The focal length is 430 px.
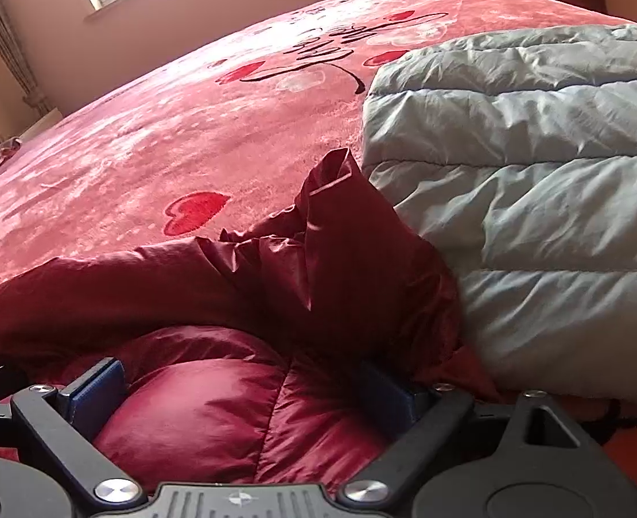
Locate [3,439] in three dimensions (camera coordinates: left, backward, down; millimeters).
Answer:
(68, -69, 40)

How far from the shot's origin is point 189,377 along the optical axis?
123 mm

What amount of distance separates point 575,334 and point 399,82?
15.5cm

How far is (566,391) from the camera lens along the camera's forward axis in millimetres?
123

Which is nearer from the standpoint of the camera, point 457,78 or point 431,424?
point 431,424

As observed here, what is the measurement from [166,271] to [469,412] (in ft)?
0.385

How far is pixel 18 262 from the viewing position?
0.297 meters

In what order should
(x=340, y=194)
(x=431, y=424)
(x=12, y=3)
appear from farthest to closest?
(x=12, y=3), (x=340, y=194), (x=431, y=424)

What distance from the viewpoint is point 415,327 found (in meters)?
0.129

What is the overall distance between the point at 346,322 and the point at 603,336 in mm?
83

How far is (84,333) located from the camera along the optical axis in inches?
5.96

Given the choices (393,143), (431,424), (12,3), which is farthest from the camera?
(12,3)

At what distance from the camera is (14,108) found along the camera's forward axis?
187.7 centimetres

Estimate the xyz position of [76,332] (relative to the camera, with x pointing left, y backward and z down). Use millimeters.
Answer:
(97, -151, 29)

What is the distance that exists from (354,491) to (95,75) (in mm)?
2416

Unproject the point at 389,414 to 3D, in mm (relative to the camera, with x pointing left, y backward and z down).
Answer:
(-19, -106, 40)

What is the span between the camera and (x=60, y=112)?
6.433 feet

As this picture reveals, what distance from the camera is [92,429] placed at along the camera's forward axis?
95mm

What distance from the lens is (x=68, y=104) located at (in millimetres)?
1968

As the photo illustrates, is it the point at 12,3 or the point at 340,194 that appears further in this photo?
the point at 12,3

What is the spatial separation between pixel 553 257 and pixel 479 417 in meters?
0.069

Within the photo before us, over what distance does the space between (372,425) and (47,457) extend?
3.32 inches

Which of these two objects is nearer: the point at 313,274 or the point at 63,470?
the point at 63,470
